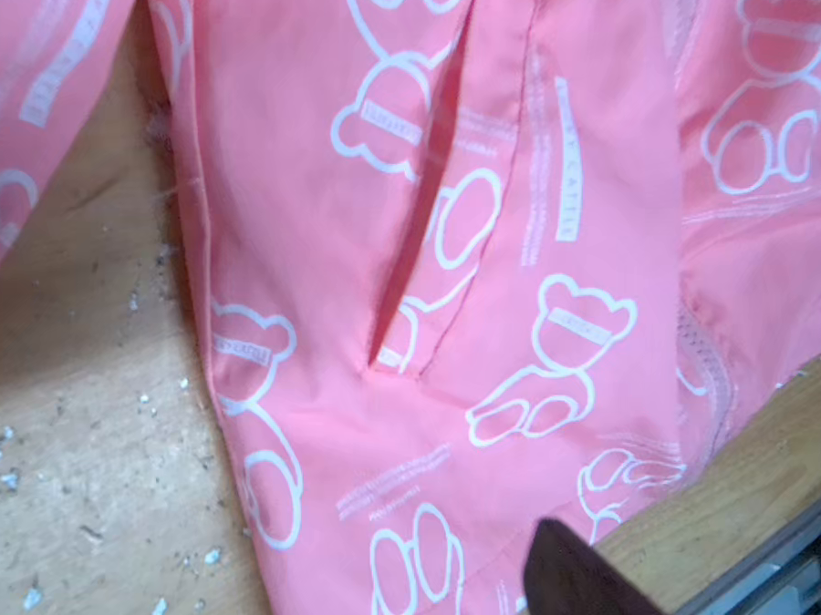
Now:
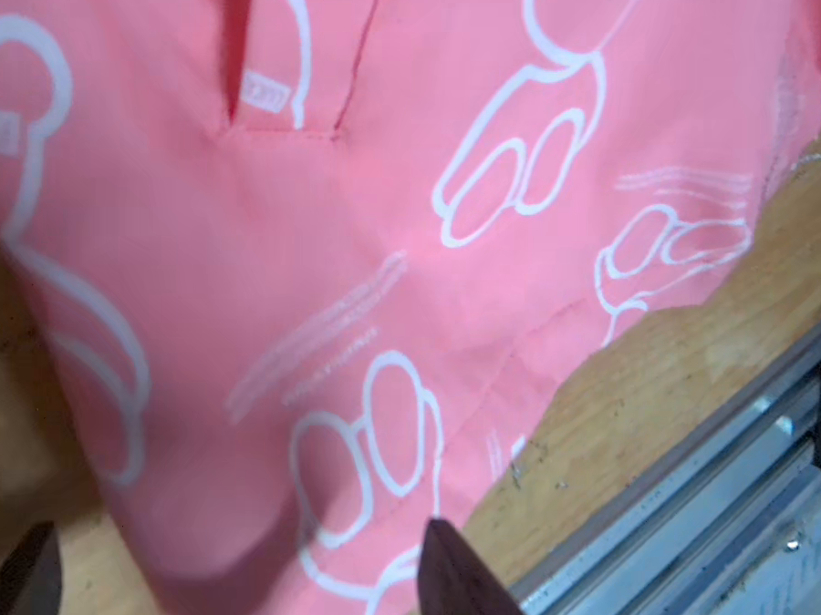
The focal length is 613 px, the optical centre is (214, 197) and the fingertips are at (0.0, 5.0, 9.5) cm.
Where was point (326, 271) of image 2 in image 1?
[400, 446]
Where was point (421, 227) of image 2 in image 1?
[459, 430]
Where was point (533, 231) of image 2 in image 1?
[533, 449]
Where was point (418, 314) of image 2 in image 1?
[452, 485]
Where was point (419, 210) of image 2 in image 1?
[458, 421]
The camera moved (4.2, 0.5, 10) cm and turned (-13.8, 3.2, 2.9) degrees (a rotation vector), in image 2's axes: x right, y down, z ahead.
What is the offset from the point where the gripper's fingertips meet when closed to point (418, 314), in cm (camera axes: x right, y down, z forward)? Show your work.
Match in image 1: (452, 485)
Lens distortion: small, but non-square pixels can throw off triangulation
Depth by eye ≈ 11.2 cm
Right of the camera = (x − centre x) × depth ÷ focal length = (418 − 214) × 11.2 ÷ 613 = 3.7 cm
Down from the camera = (y − centre y) × depth ÷ focal length = (314 − 197) × 11.2 ÷ 613 = 2.1 cm
Offset = (right, down, depth) − fingertips = (3.7, 2.1, 11.2) − (0.0, 5.0, 9.5) = (3.7, -2.9, 1.7) cm
Between the fingers? no
